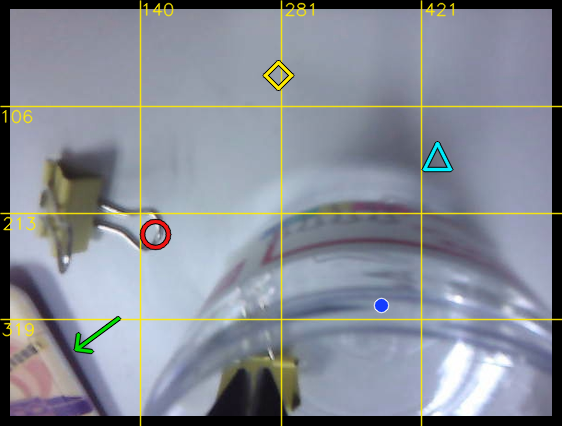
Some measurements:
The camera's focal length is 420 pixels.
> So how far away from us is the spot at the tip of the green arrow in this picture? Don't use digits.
Fifteen centimetres.
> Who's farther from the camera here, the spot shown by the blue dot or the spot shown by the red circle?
The spot shown by the red circle.
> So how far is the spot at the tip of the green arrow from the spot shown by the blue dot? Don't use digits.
Eleven centimetres.
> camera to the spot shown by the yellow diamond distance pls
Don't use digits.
Eleven centimetres.
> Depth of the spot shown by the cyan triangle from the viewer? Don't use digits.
Twelve centimetres.
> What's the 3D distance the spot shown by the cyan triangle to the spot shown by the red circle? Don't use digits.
Nine centimetres.
